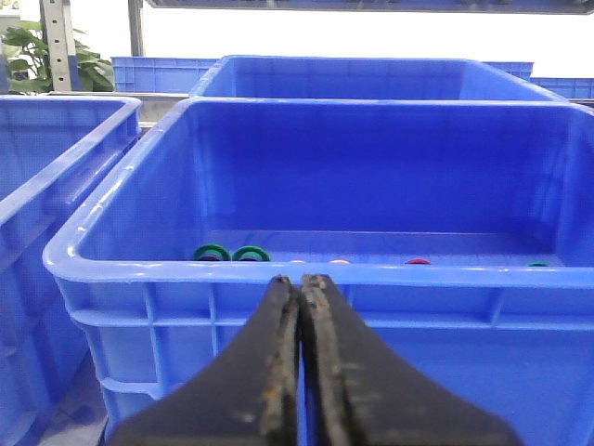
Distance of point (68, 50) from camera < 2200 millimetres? Yes
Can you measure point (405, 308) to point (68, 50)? Around 1318 millimetres
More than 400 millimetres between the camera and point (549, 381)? No
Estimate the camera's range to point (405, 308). Around 218 millimetres
